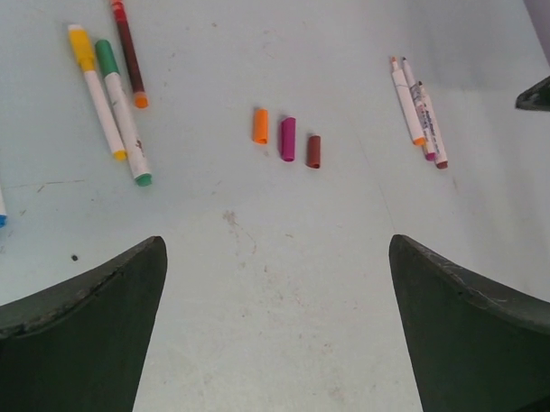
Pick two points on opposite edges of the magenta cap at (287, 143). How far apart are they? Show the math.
Actual size ≈ 4.3 cm
Edge pixels: (287, 161), (288, 117)
Apparent size = √((288 - 287)² + (161 - 117)²) = 44 px
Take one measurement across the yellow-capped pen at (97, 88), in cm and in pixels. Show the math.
Actual size ≈ 11.3 cm
Edge pixels: (74, 24), (123, 160)
Apparent size = √((123 - 74)² + (160 - 24)²) = 145 px
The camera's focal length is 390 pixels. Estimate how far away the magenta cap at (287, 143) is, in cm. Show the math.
Distance from the camera = focal length · actual size / apparent size = 390 · 4.3 / 44 = 38.1 cm
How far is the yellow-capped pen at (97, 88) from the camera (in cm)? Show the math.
Distance from the camera = focal length · actual size / apparent size = 390 · 11.3 / 145 = 30.4 cm
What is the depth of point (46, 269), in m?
0.256
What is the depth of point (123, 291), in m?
0.107
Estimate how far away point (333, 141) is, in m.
0.392
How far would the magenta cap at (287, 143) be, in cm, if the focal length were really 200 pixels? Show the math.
Distance from the camera = focal length · actual size / apparent size = 200 · 4.3 / 44 = 19.5 cm
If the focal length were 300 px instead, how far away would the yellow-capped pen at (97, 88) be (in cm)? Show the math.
Distance from the camera = focal length · actual size / apparent size = 300 · 11.3 / 145 = 23.4 cm
